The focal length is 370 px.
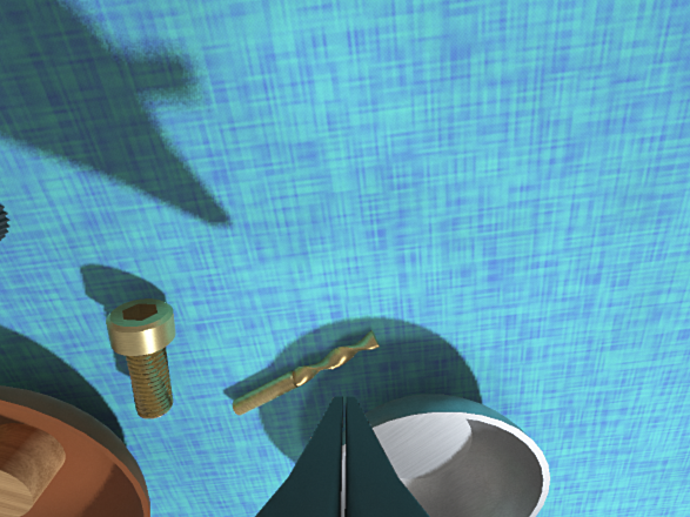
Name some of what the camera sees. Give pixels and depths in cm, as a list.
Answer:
- bowl (461, 465): 21.1 cm
- cylinder (14, 469): 17.8 cm
- bolt (141, 344): 15.1 cm

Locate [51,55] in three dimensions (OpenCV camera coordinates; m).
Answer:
(-0.100, -0.069, 0.130)

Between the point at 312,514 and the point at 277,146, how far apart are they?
117 mm

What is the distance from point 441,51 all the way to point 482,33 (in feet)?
0.048

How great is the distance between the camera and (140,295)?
0.553ft

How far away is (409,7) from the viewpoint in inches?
4.91

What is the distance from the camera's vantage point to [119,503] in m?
0.211

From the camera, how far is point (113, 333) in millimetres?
149

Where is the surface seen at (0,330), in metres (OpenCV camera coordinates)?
(-0.158, 0.033, 0.175)

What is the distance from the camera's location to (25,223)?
0.506ft

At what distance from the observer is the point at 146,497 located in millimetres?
179

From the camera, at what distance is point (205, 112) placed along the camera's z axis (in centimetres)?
13.8

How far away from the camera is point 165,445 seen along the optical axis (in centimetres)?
20.8

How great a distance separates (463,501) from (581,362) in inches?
4.00

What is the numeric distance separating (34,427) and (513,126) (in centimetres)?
26.7
